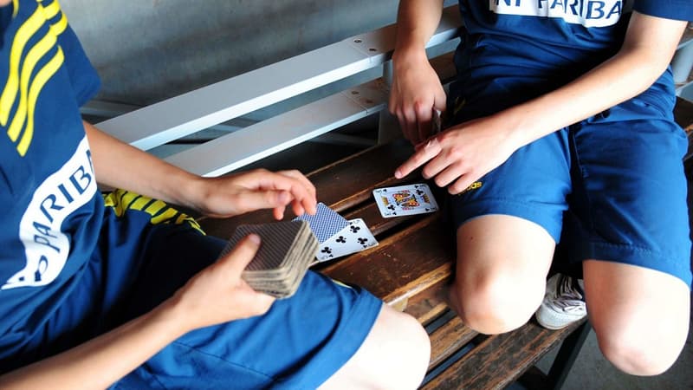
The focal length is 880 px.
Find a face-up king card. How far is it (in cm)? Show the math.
Pixel: (404, 200)
Endpoints: (375, 201), (435, 199)
Size in the image = √((435 - 375)² + (201 - 199)²) = 60 px
Physical size ≈ 8.7 cm
Distance = focal length × physical size / size in the image = 880 × 8.7 / 60 = 127.6 cm
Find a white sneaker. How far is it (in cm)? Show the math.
Pixel: (561, 302)
Endpoints: (547, 328), (574, 279)
Size in the image = √((574 - 547)² + (328 - 279)²) = 56 px
Physical size ≈ 8.1 cm
Distance = focal length × physical size / size in the image = 880 × 8.1 / 56 = 127.3 cm
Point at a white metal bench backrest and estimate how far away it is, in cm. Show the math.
Pixel: (268, 94)
Endpoints: (136, 146), (456, 35)
Size in the image = √((456 - 136)² + (146 - 35)²) = 339 px
Physical size ≈ 49.2 cm
Distance = focal length × physical size / size in the image = 880 × 49.2 / 339 = 127.7 cm
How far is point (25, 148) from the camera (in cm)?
89.1
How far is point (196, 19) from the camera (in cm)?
171.3
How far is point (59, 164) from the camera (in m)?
0.93
